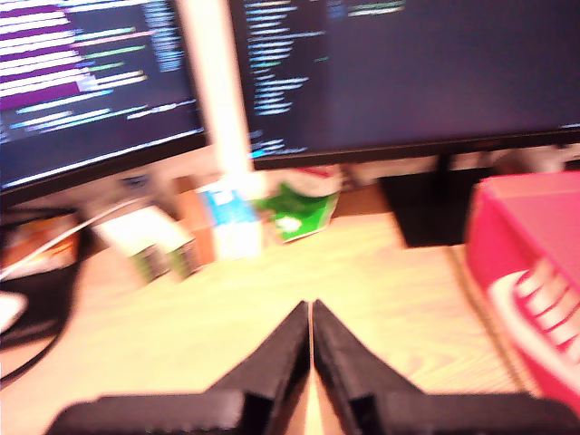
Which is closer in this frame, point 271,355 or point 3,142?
point 271,355

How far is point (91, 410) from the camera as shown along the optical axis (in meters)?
0.056

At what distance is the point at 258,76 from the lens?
1.450 feet

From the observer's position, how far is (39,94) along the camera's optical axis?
0.415 metres

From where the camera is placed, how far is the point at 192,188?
1.939 ft

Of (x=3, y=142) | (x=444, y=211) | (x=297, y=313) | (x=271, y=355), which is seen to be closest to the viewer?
(x=271, y=355)

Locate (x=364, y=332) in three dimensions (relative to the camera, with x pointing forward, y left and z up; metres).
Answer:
(0.416, -0.065, -0.108)

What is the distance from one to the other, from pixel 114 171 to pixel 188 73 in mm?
145

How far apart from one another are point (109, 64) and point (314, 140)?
0.235 metres

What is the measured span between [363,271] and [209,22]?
0.352m

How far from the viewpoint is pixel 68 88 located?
427 mm

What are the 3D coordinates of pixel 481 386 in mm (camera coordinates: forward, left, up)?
(356, -157, -139)

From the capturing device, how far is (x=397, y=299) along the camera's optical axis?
0.449 m

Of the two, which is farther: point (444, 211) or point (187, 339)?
point (444, 211)

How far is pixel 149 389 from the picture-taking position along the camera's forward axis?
380 mm

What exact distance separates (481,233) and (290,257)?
22.7 centimetres

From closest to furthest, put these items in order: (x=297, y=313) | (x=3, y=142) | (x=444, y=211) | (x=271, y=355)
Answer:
(x=271, y=355), (x=297, y=313), (x=3, y=142), (x=444, y=211)

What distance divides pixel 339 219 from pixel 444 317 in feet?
0.710

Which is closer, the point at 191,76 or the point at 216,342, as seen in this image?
the point at 216,342

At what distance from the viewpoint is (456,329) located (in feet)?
1.343

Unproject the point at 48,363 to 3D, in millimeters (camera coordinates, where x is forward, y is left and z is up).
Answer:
(413, 252, -138)

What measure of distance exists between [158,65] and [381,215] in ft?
1.142

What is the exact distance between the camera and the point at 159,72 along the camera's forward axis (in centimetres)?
47.0
